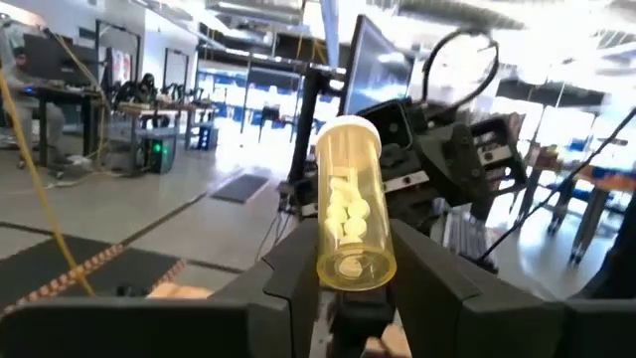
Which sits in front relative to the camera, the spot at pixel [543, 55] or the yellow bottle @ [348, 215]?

The yellow bottle @ [348, 215].

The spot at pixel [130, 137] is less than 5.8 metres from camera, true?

Yes.

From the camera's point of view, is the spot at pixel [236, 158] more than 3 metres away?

Yes.

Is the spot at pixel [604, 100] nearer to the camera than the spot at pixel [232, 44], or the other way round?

The spot at pixel [604, 100].

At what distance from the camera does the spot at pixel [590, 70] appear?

4.23 metres.

